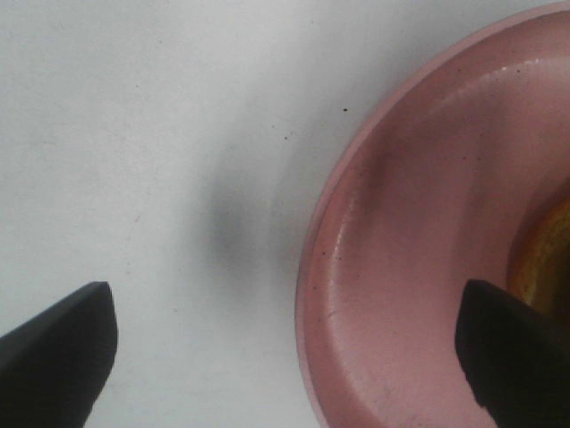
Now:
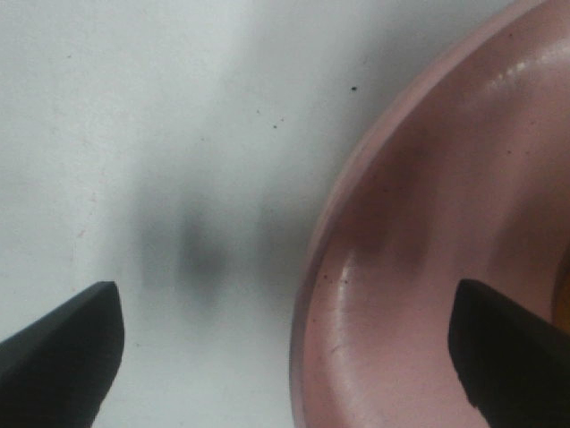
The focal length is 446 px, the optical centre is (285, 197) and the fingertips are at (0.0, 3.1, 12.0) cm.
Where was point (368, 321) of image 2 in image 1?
[357, 292]
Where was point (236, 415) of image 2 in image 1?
[252, 372]
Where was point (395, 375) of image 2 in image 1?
[379, 339]
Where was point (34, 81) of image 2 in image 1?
[111, 104]
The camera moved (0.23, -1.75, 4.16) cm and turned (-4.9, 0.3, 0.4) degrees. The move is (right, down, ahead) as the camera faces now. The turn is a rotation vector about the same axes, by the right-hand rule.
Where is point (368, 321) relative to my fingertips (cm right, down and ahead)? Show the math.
In image 1: (357, 292)
Lens distortion: small
Corrected for the turn = (357, 292) rotated by (4.9, -0.3, -0.4) degrees = (354, 252)
Shift in y = 252 - 321 = -69 px
Pixels from centre = 252 - 197 = 55 px
Depth = (focal length * move down - pixels from centre * move ahead) / shift = (446 * (-1.75) - 55 * 4.16) / (-69) = (-780.5 - 228.8) / (-69) = -1009.3 / (-69) = 14.6 cm
Right of the camera = (x - centre x) * depth / focal length = (368 - 285) * 14.6 / 446 = 2.7 cm
Down from the camera = (y - centre y) * depth / focal length = (321 - 197) * 14.6 / 446 = 4.1 cm
From the fingertips = (right, down, depth) - fingertips = (2.7, 4.1, 14.6) - (0.0, 3.1, 12.0) = (2.7, 1.0, 2.6) cm
Would the fingertips close on that exact spot? no
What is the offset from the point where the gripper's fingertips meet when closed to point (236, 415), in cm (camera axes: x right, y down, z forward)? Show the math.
In image 1: (252, 372)
Lens distortion: small
Corrected for the turn = (252, 372) rotated by (4.9, -0.3, -0.4) degrees = (252, 330)
Shift in y = 330 - 415 = -85 px
Pixels from centre = 330 - 197 = 133 px
Depth = (focal length * move down - pixels from centre * move ahead) / shift = (446 * (-1.75) - 133 * 4.16) / (-85) = (-780.5 - 553.28) / (-85) = -1333.78 / (-85) = 15.7 cm
Right of the camera = (x - centre x) * depth / focal length = (236 - 285) * 15.7 / 446 = -1.7 cm
Down from the camera = (y - centre y) * depth / focal length = (415 - 197) * 15.7 / 446 = 7.7 cm
From the fingertips = (right, down, depth) - fingertips = (-1.7, 7.7, 15.7) - (0.0, 3.1, 12.0) = (-1.7, 4.6, 3.7) cm
Would the fingertips close on that exact spot? no
